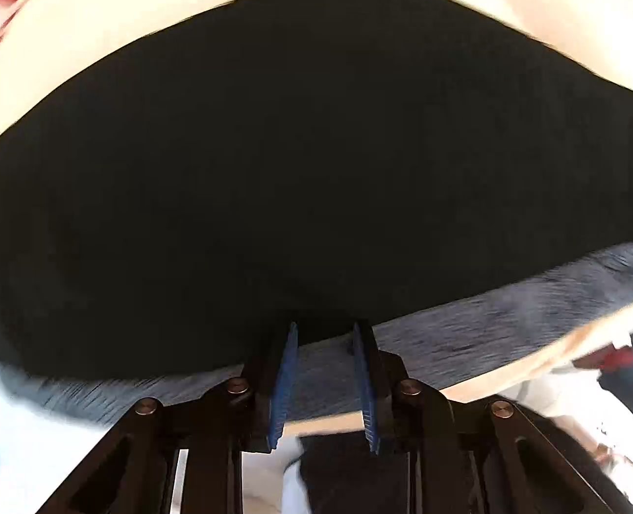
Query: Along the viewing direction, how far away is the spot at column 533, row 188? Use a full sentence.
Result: The distance between the lens and the spot at column 533, row 188 is 14.7 cm.
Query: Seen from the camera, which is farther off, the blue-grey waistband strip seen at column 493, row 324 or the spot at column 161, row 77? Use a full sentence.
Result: From the camera's viewpoint, the farther of the blue-grey waistband strip seen at column 493, row 324 and the spot at column 161, row 77 is the blue-grey waistband strip seen at column 493, row 324.
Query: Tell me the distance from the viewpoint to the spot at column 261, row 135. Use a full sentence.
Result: The spot at column 261, row 135 sits 13.5 cm from the camera.
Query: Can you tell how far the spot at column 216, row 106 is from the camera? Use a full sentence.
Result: The spot at column 216, row 106 lies at roughly 13.1 cm from the camera.
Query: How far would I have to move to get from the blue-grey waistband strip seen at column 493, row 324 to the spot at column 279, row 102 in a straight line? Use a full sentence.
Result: The blue-grey waistband strip seen at column 493, row 324 and the spot at column 279, row 102 sit about 16.1 cm from each other.
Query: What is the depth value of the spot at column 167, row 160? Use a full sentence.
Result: Judging by eye, the spot at column 167, row 160 is 13.2 cm from the camera.
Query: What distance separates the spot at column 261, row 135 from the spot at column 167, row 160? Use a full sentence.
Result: The spot at column 261, row 135 and the spot at column 167, row 160 are 4.9 cm apart.
